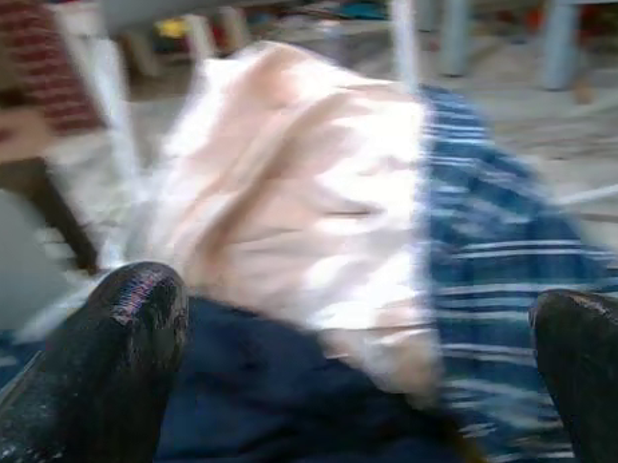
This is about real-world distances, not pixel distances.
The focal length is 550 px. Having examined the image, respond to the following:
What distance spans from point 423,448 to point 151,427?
0.660 feet

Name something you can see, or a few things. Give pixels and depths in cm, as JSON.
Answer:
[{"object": "clothes", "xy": [298, 198], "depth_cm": 28.8}]

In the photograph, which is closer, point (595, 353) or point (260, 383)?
point (595, 353)

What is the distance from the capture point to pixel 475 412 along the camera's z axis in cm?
22.9

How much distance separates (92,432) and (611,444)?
70mm

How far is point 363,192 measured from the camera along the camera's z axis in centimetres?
27.2

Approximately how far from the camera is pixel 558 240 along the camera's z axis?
0.212m

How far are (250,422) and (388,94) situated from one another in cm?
17.8

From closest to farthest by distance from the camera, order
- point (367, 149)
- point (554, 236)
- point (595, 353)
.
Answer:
point (595, 353) < point (554, 236) < point (367, 149)

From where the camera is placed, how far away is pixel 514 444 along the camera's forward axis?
0.738 ft

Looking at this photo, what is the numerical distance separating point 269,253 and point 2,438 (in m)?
0.238

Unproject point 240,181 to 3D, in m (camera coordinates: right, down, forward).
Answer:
(-0.038, -0.027, 0.295)

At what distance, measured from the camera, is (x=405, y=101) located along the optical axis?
0.276 metres

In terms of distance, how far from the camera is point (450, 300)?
228 millimetres

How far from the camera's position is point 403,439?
0.827ft

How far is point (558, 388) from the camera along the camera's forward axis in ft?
0.291

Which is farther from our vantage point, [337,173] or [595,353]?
[337,173]

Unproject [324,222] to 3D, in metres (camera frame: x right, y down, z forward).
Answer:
(0.008, -0.004, 0.282)
